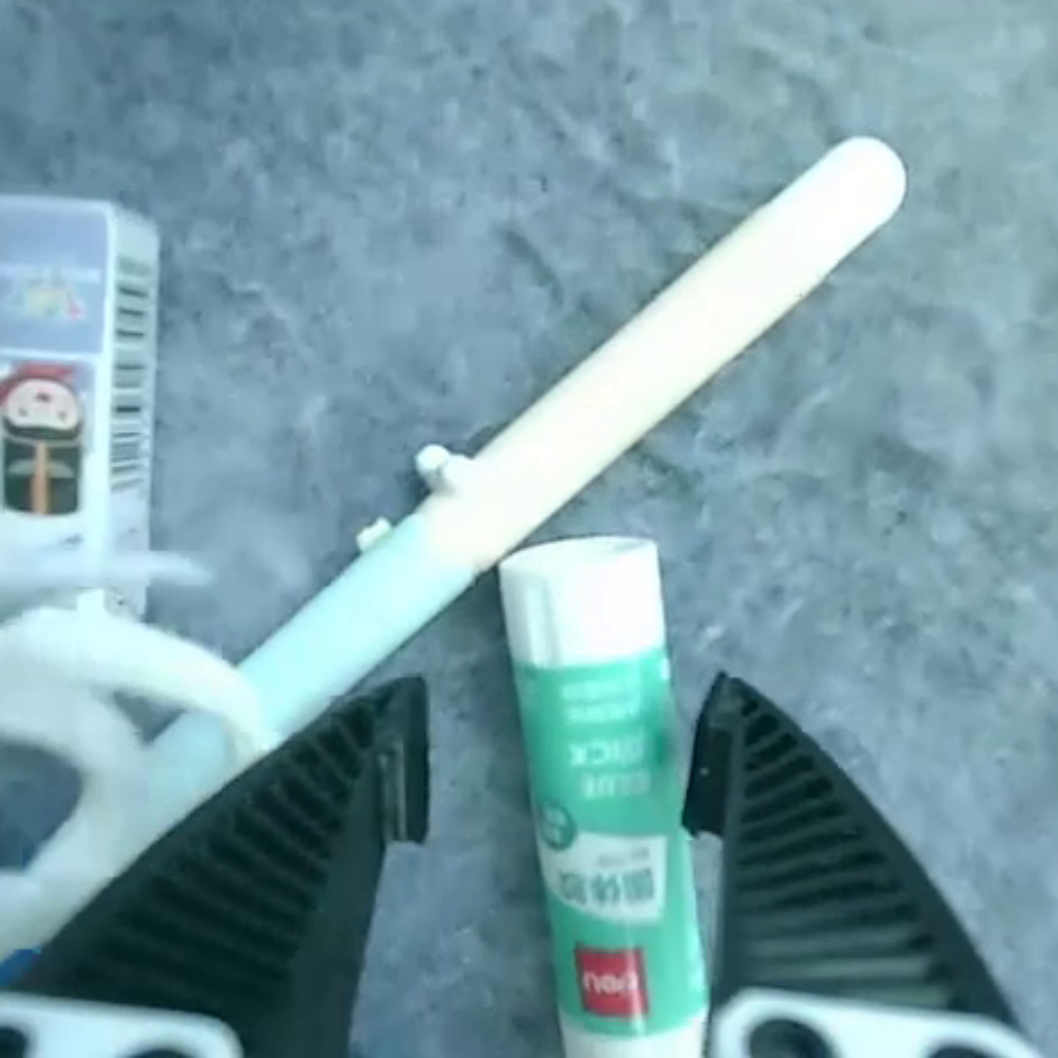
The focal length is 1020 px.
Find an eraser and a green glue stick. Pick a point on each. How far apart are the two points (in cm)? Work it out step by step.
Eraser: pixel (62, 390), depth: about 11.9 cm
Green glue stick: pixel (601, 753), depth: about 12.1 cm
Difference across the image: about 7.6 cm
Depth difference = 12.1 - 11.9 = 0.2 cm
Straight-line distance = sqrt(difference across the image^2 + depth difference^2) = sqrt(7.6^2 + 0.2^2) = 7.6 cm
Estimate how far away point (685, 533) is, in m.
0.136
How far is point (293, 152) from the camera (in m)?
0.131
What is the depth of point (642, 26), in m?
0.129
